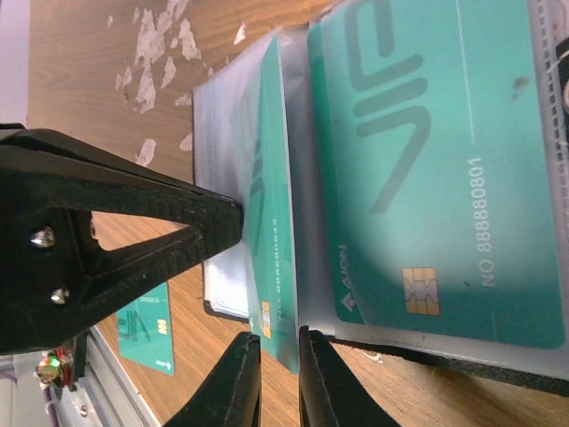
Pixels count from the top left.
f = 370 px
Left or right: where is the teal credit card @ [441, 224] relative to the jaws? Right
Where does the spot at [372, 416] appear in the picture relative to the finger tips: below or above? Below
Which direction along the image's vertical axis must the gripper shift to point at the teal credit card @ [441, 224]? Up
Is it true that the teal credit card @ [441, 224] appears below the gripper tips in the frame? No
